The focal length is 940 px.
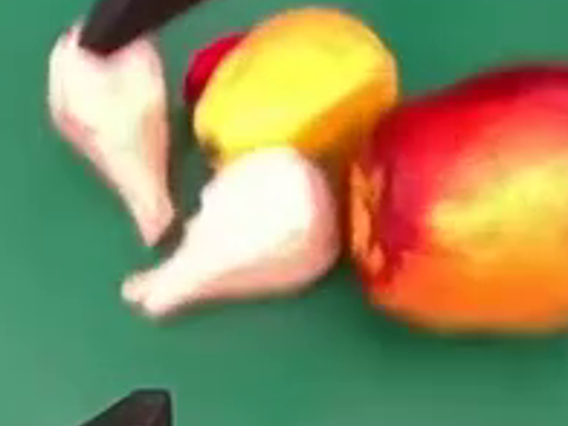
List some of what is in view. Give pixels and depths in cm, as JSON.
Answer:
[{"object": "red-and-yellow round fruit", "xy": [508, 195], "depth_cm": 23.4}, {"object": "yellow lemon", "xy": [291, 73], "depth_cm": 28.4}]

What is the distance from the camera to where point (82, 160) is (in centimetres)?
30.5

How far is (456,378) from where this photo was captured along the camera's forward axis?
26.7 centimetres

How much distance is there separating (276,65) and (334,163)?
0.03 meters

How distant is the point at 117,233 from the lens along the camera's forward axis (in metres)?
0.29

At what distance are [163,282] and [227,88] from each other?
6.4 cm

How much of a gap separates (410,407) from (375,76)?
10.2 centimetres

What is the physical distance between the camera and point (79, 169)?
11.87 inches

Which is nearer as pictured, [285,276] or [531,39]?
[285,276]

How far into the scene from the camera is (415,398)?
26.1 centimetres

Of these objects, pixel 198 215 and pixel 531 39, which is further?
pixel 531 39

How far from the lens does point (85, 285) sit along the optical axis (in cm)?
27.1

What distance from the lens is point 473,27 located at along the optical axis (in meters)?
0.39

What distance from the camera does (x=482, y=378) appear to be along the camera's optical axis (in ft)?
0.88

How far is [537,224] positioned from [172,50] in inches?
6.57

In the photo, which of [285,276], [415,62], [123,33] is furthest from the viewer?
[415,62]

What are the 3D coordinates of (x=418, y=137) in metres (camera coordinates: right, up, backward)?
(0.035, 0.019, -0.246)

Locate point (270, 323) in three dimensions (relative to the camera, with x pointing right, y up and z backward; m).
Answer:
(-0.004, -0.032, -0.272)
